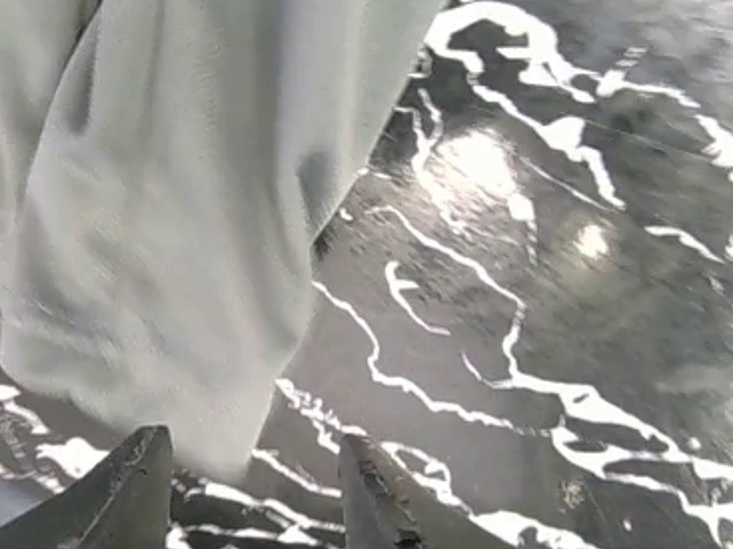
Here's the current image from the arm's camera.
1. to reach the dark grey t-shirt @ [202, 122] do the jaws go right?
No.
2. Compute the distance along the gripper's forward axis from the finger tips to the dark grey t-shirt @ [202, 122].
0.090 m.
